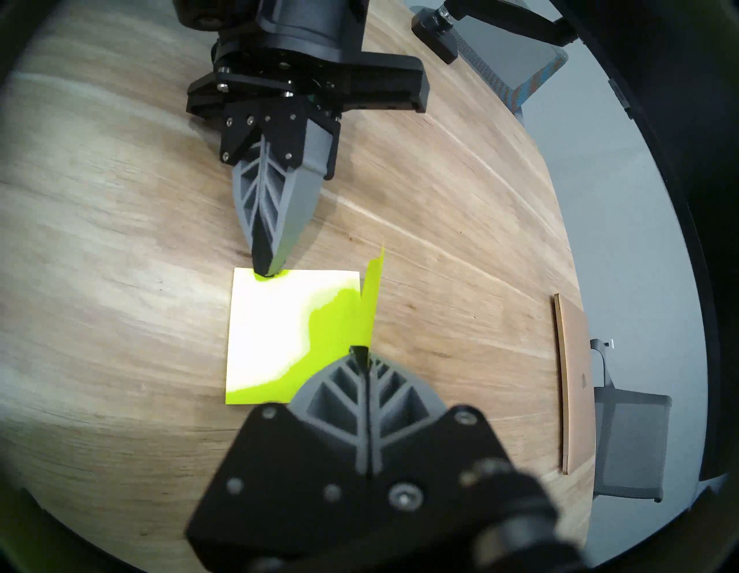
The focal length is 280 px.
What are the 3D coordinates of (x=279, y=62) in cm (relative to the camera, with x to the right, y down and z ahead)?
(-3.8, -9.7, 11.4)

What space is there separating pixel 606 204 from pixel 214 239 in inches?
108.61

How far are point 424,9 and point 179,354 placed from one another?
2.085 ft

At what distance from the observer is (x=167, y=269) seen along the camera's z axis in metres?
0.143

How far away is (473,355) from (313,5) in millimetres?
307

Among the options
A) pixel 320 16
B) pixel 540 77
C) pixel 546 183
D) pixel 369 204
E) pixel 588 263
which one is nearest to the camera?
pixel 320 16

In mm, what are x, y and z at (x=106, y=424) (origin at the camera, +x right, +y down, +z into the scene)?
(-124, 69, 107)

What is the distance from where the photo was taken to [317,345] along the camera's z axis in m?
0.184

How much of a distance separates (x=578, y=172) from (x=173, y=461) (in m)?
2.944

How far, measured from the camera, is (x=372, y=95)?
0.123 m

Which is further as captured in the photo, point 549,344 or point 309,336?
point 549,344

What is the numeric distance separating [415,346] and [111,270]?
0.715ft

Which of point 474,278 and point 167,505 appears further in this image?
point 474,278

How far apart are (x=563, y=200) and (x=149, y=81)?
2845 mm

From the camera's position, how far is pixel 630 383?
161.8 centimetres

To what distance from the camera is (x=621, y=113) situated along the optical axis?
1808 millimetres

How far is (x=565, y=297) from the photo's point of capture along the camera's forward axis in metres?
0.532

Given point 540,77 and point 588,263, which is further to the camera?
point 588,263

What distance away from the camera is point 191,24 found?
0.089 meters

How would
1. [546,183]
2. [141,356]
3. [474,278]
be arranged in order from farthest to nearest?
[546,183], [474,278], [141,356]

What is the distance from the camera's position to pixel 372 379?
0.087 meters

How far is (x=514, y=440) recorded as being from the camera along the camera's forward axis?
305 millimetres

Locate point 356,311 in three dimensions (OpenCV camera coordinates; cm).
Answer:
(-0.7, 2.3, 20.9)
